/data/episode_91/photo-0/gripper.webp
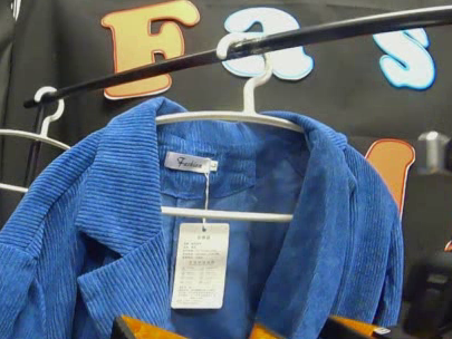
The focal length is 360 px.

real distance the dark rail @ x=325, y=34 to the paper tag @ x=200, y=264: 10.1 inches
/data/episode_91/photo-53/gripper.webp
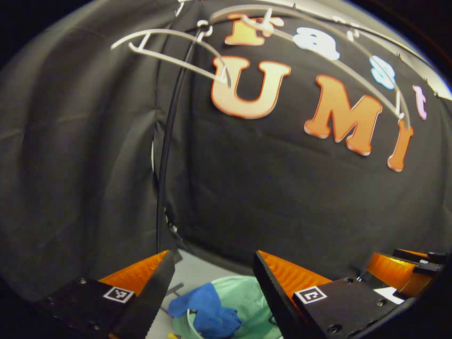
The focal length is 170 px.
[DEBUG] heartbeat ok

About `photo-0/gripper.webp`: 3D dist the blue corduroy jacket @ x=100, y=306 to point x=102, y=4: 38.0 inches
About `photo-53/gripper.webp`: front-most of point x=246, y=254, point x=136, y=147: Point x=136, y=147
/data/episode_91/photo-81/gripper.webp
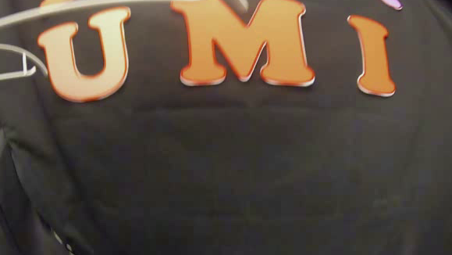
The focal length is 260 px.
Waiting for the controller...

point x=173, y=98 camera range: 26.9 inches
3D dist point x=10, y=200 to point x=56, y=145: 13.0 inches
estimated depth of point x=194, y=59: 25.5 inches
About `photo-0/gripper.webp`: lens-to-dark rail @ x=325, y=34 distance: 12.2 inches
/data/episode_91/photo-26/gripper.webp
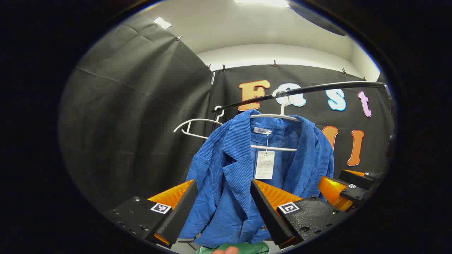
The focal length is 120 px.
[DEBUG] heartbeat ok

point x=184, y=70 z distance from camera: 29.7 inches
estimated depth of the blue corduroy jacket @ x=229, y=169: 9.2 inches
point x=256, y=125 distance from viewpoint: 12.2 inches
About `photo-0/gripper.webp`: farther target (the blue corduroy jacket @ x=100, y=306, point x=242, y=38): Point x=242, y=38
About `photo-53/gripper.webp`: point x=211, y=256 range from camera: 33.3 inches
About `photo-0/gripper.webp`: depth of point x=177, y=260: 12.1 inches
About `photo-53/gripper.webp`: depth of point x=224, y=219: 30.2 inches
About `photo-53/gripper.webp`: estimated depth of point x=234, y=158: 25.8 inches
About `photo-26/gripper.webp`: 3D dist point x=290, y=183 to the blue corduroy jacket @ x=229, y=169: 6.4 inches
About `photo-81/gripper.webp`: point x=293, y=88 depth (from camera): 26.0 inches
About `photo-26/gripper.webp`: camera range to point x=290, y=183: 8.5 inches
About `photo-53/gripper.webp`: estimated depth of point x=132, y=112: 22.7 inches
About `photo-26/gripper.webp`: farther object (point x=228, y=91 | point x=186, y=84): Point x=228, y=91
